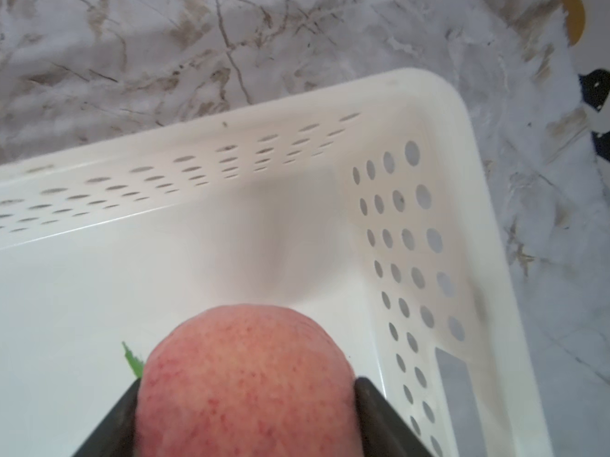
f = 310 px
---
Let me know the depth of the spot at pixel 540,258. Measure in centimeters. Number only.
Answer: 21.0
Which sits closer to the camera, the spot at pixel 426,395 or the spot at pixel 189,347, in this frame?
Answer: spot at pixel 189,347
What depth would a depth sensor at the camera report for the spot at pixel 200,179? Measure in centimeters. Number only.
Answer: 13.5
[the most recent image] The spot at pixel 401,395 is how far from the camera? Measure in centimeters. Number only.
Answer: 17.8
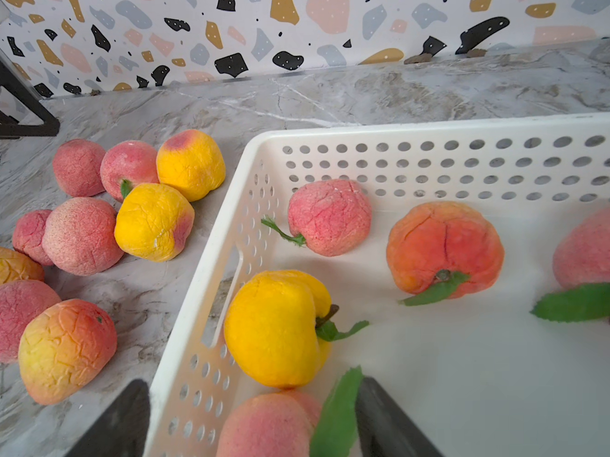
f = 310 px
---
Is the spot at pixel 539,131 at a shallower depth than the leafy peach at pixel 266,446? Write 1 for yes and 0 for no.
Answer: 0
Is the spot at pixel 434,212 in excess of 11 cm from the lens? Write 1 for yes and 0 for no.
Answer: 1
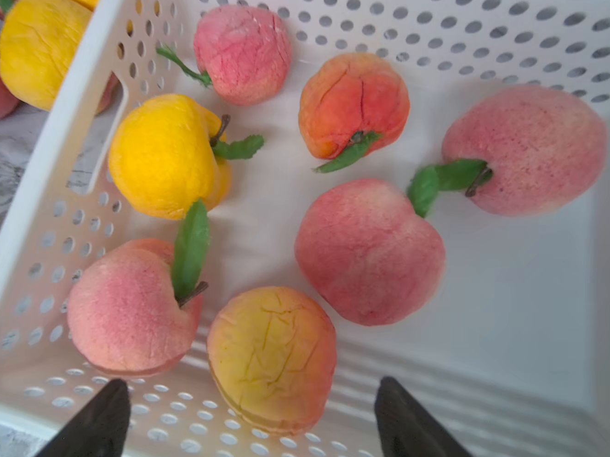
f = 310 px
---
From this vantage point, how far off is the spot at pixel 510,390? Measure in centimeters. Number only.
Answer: 21.9
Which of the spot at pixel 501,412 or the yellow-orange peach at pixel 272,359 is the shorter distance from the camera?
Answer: yellow-orange peach at pixel 272,359
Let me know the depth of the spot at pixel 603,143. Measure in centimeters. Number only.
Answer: 19.0
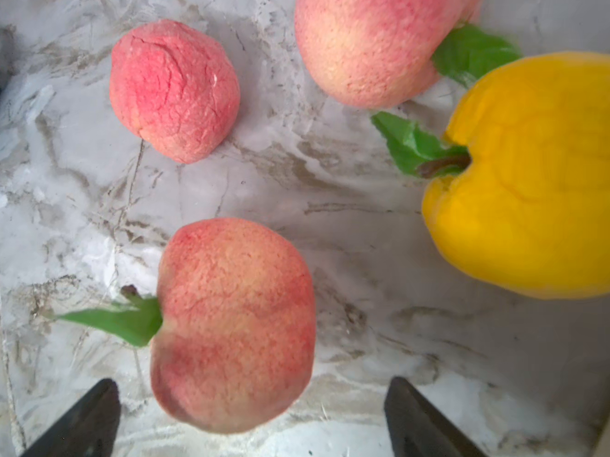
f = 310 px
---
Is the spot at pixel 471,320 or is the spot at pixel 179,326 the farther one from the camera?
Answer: spot at pixel 471,320
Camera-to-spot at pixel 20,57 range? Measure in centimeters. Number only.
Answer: 19.5
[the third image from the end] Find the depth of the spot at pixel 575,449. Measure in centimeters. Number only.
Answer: 19.3
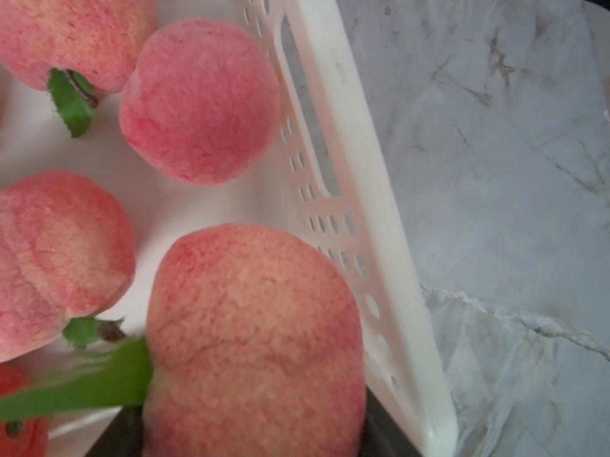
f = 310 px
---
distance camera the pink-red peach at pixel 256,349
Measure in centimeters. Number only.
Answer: 6.4
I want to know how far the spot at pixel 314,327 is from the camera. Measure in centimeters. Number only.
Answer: 7.1
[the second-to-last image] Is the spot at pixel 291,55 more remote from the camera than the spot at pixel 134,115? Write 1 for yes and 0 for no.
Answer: 1
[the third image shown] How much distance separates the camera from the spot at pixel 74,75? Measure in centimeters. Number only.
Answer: 13.5
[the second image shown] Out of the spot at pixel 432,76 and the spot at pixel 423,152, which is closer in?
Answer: spot at pixel 423,152
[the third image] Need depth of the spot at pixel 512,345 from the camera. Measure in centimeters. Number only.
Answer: 22.4
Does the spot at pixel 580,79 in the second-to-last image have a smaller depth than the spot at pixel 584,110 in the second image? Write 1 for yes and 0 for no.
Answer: 1
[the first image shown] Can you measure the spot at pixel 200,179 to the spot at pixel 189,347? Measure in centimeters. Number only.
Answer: 7.8
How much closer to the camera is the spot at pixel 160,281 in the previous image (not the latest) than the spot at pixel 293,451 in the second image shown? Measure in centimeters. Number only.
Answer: 4.8
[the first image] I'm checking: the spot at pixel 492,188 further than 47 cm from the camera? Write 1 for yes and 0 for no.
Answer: 0
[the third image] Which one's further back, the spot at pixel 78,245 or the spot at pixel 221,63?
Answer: spot at pixel 221,63
